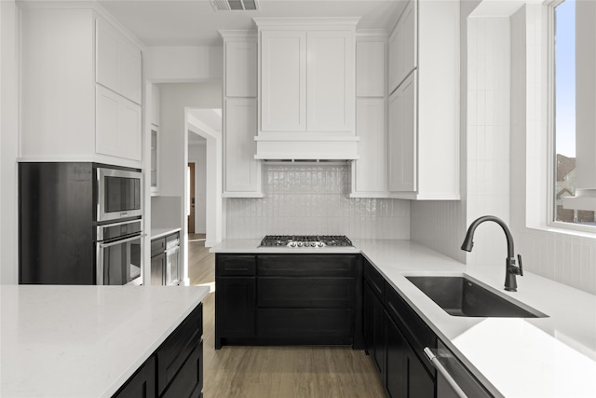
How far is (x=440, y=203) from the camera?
3025mm

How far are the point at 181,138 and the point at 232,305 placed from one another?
9.17 feet

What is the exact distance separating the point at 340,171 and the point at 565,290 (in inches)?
88.6

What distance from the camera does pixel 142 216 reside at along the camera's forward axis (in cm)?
378

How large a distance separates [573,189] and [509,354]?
147 cm

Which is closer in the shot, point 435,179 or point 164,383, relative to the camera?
point 164,383

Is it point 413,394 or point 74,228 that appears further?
point 74,228

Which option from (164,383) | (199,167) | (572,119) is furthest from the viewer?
(199,167)

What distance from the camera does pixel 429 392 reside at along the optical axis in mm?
1498

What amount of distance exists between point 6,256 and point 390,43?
3.52 meters

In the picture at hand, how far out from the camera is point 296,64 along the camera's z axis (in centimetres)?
328

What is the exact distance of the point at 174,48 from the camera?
3.82 metres

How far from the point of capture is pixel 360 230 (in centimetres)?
381

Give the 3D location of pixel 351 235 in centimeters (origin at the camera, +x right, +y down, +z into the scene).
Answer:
(53, 36, 381)

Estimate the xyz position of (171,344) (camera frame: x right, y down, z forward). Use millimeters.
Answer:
(-434, 500, 1315)

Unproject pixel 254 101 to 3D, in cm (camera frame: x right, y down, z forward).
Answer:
(-40, -89, 350)

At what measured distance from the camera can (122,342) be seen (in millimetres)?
1094

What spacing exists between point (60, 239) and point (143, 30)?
1.95 m

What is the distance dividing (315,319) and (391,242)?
1.03 meters

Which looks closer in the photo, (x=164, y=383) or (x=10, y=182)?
(x=164, y=383)

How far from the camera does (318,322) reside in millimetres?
3152

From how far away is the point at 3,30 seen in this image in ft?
9.07

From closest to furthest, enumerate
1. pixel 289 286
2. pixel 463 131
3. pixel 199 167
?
1. pixel 463 131
2. pixel 289 286
3. pixel 199 167
